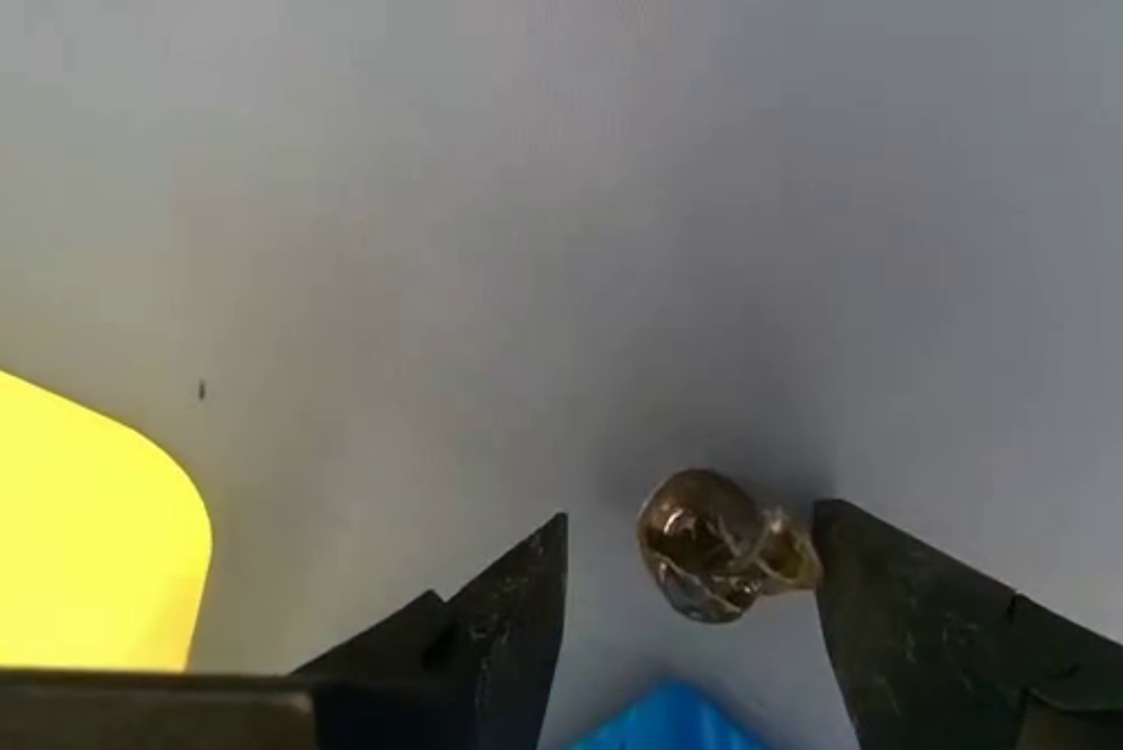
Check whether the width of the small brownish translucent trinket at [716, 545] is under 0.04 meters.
yes
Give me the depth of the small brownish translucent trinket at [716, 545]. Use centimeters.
10.8 centimeters
